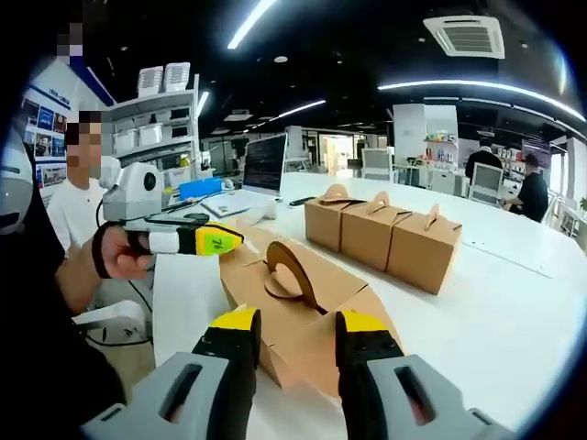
Which sits closer to the camera, the surface at (274,370) or the surface at (391,290), in this frame?
Options: the surface at (391,290) | the surface at (274,370)

the surface at (274,370)

Compared with the surface at (207,139), is the surface at (429,133) closer to the camera?
Options: Yes | No

Yes

Which is closer to the camera if you compare the surface at (300,321) and the surface at (394,136)?
Options: the surface at (394,136) | the surface at (300,321)

the surface at (300,321)

